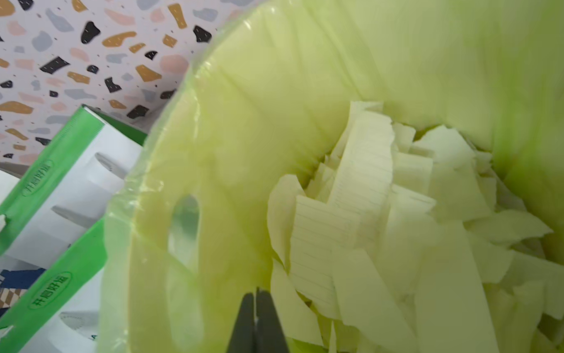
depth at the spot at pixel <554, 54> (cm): 15.6
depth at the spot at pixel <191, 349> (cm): 16.2
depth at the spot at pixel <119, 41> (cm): 47.3
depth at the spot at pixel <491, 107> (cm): 21.7
